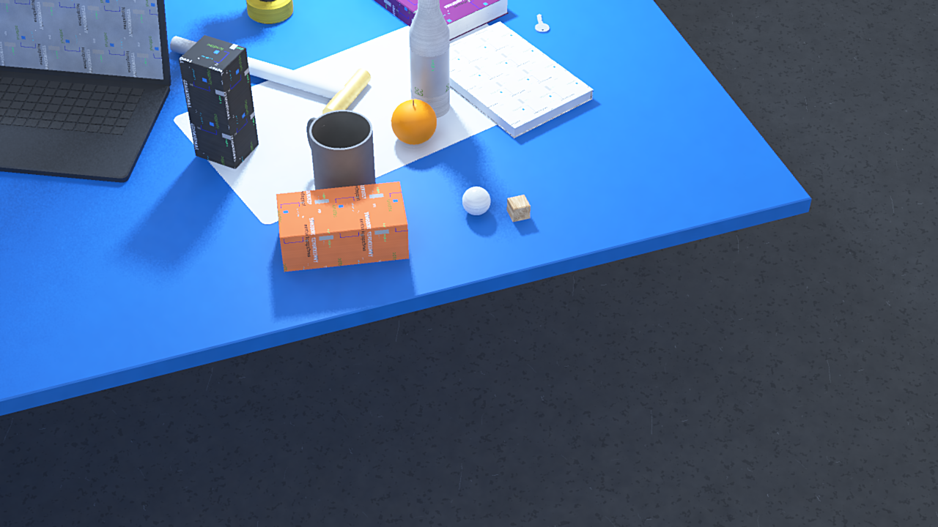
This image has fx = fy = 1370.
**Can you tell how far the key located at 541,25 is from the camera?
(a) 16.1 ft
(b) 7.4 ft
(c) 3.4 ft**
b

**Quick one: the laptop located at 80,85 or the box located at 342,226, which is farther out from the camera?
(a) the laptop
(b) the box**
a

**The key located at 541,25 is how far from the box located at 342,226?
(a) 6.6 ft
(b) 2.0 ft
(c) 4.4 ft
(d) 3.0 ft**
b

